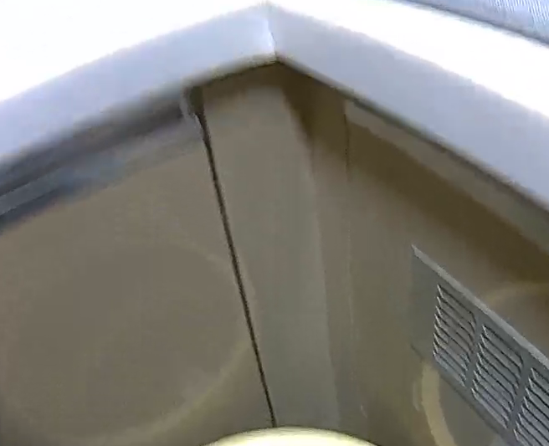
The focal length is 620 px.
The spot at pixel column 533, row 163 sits 8.4 inches from the camera.
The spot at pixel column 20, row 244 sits 13.7 inches from the camera.
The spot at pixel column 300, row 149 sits 16.7 inches from the camera.
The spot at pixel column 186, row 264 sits 16.6 inches from the camera.
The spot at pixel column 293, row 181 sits 17.1 inches from the camera.
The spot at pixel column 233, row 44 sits 13.8 inches from the camera.
